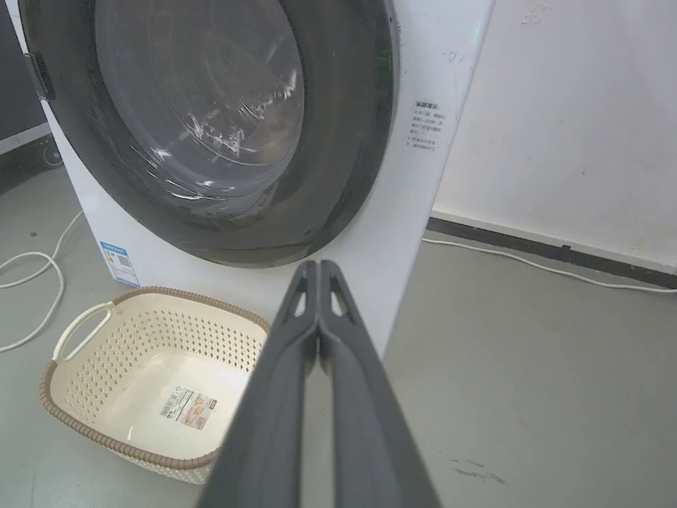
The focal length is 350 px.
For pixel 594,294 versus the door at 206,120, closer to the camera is the door at 206,120.
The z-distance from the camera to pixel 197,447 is 51.6 centimetres.
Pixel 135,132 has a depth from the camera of 47.5 centimetres.
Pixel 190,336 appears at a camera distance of 61.0 centimetres.
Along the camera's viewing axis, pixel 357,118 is 32.2 centimetres out.
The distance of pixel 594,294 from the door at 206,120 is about 96.1 centimetres.
